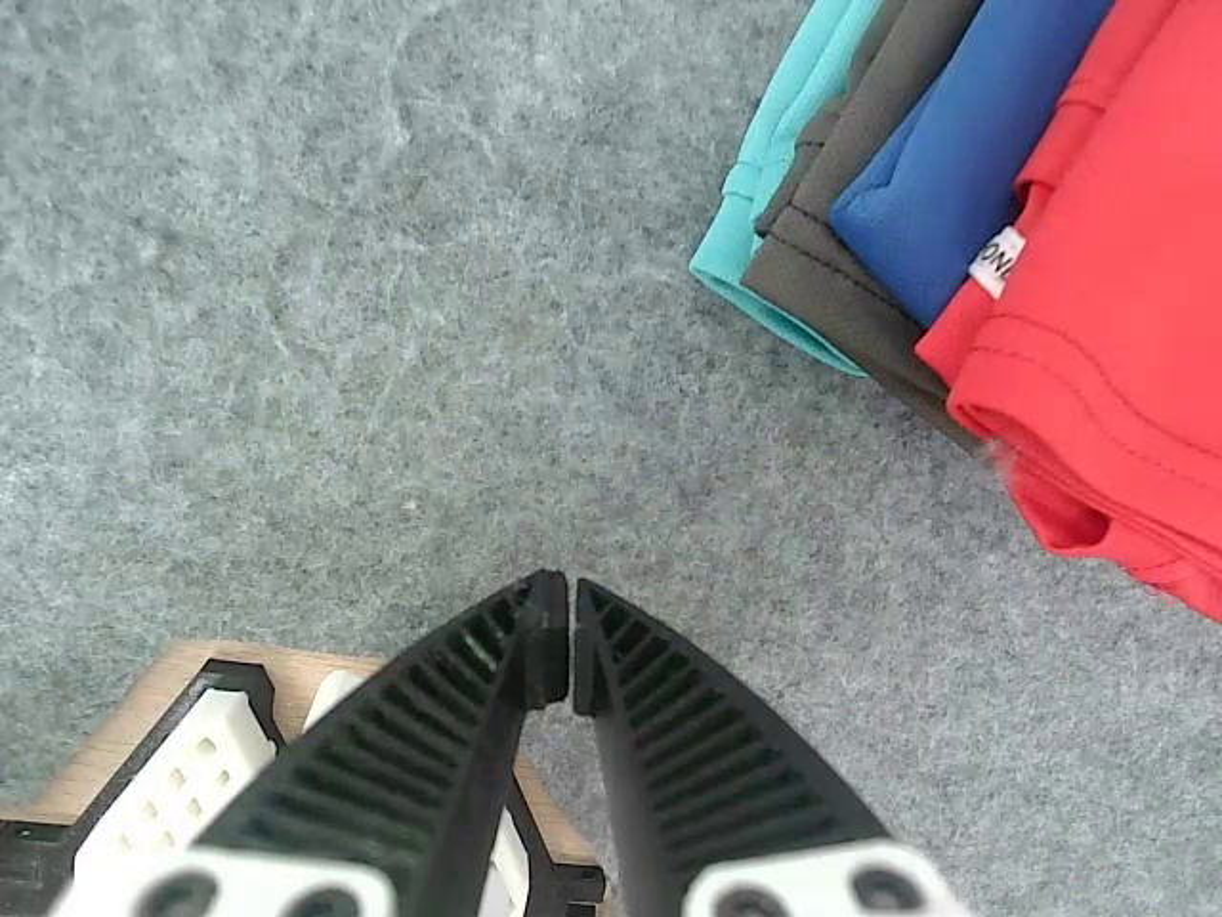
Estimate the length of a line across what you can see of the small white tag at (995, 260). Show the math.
True size ≈ 1.2 cm
Edges: (983, 285), (1012, 227)
Apparent size = √((1012 - 983)² + (285 - 227)²) = 65 px
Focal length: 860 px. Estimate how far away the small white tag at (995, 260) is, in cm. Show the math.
Depth = focal length · true size / apparent size = 860 · 1.2 / 65 = 15.9 cm
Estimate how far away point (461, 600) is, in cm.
22.3
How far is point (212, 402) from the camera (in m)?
0.203
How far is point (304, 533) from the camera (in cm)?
21.3
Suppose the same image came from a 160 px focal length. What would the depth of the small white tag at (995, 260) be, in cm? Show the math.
Depth = focal length · true size / apparent size = 160 · 1.2 / 65 = 3.0 cm
